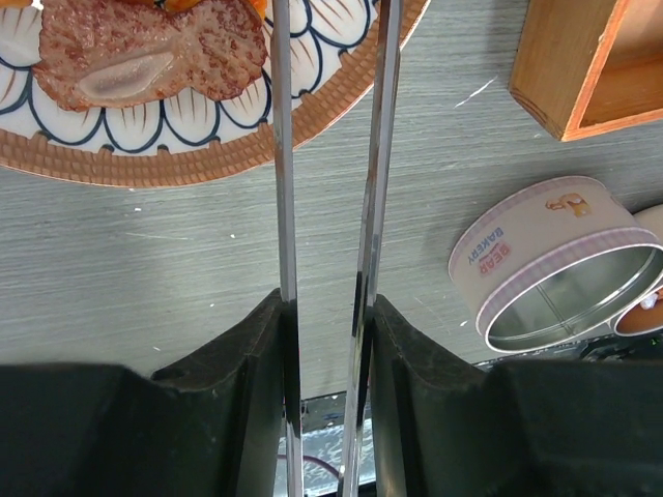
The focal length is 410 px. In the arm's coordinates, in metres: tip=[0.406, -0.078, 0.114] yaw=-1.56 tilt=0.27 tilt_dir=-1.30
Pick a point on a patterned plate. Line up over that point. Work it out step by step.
Patterned plate: pixel (188, 139)
Going straight down, the gripper lands at: (326, 296)
Gap right in the image ≈ -0.041 m
Gap up in the image ≈ 0.030 m
Image right, in the arm's axes = (cos(yaw), sin(yaw)) = (cos(-1.56), sin(-1.56)) = (0.011, -1.000)
Image up, in the arm's axes = (-sin(yaw), cos(yaw)) = (1.000, 0.011)
Move = gap right * image right + gap up * image up = -0.041 * (0.011, -1.000) + 0.030 * (1.000, 0.011) = (0.030, 0.041) m
New position = tip + move = (0.406, -0.078) + (0.030, 0.041) = (0.436, -0.037) m
Distance to move = sqrt(0.030^2 + 0.041^2) = 0.051 m
Lined up before the move (within 0.02 m)? 0.051 >= 0.02, so no
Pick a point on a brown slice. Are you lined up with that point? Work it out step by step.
Brown slice: pixel (111, 54)
Going straight down, the gripper lands at: (326, 296)
Gap right in the image ≈ -0.056 m
Gap up in the image ≈ 0.067 m
Image right, in the arm's axes = (cos(yaw), sin(yaw)) = (cos(-1.56), sin(-1.56)) = (0.011, -1.000)
Image up, in the arm's axes = (-sin(yaw), cos(yaw)) = (1.000, 0.011)
Move = gap right * image right + gap up * image up = -0.056 * (0.011, -1.000) + 0.067 * (1.000, 0.011) = (0.066, 0.057) m
New position = tip + move = (0.406, -0.078) + (0.066, 0.057) = (0.472, -0.021) m
Distance to move = sqrt(0.066^2 + 0.057^2) = 0.087 m
Lined up (within 0.02 m)? 0.087 >= 0.02, so no
